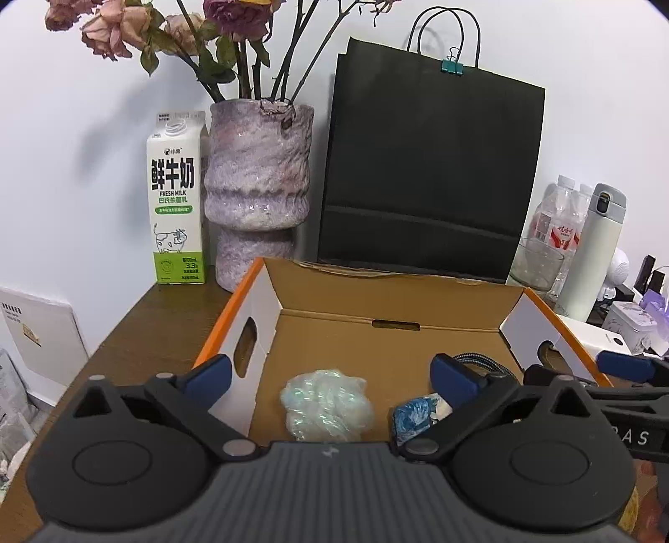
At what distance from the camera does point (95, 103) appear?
36.4 centimetres.
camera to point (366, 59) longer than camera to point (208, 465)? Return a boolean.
True
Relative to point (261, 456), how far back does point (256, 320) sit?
22.6 centimetres.
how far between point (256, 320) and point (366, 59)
30.1 centimetres.
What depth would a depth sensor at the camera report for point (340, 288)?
35.0 centimetres.
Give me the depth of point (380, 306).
35.9 centimetres.
